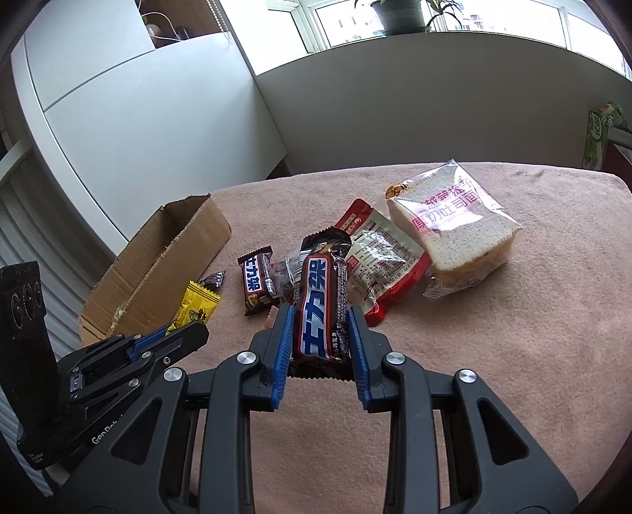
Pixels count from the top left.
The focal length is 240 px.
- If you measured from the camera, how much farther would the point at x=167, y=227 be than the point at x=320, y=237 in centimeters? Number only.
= 22.9
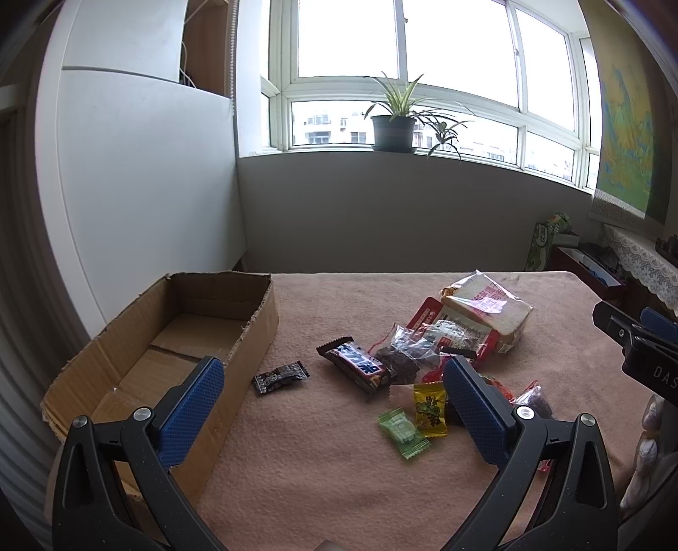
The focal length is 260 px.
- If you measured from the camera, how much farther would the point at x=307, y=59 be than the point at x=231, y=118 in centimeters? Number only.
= 47.6
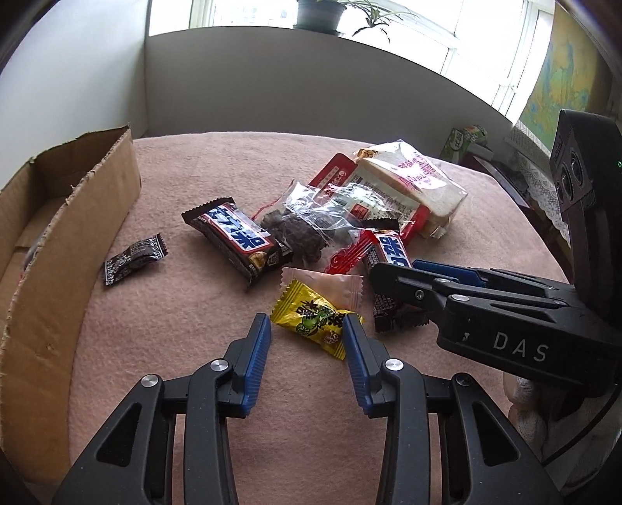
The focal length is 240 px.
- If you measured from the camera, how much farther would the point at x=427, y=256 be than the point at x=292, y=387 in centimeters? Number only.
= 8.2
